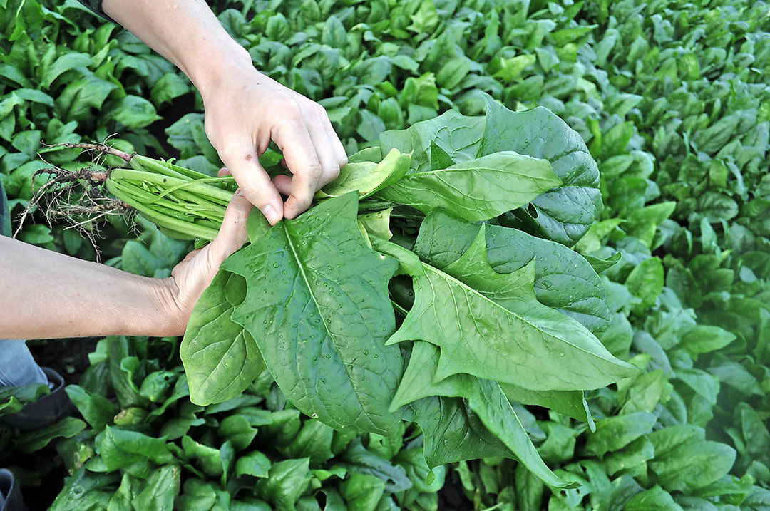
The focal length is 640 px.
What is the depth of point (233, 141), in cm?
54.2
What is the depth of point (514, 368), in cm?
47.4
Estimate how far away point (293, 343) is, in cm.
47.4
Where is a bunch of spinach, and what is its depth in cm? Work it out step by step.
Location: (451, 286)
Endpoints: (186, 366), (596, 212)
Size in the image = sqrt((596 - 186)^2 + (366 - 212)^2) = 438 px
True size: about 34.2 cm
Depth = focal length * true size / size in the image = 640 * 34.2 / 438 = 50.0 cm
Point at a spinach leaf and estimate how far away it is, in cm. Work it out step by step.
Location: (500, 325)
Endpoints: (373, 244), (629, 375)
Size in the image = sqrt((629 - 373)^2 + (375 - 244)^2) = 288 px
True size: about 21.9 cm
Depth = focal length * true size / size in the image = 640 * 21.9 / 288 = 48.7 cm
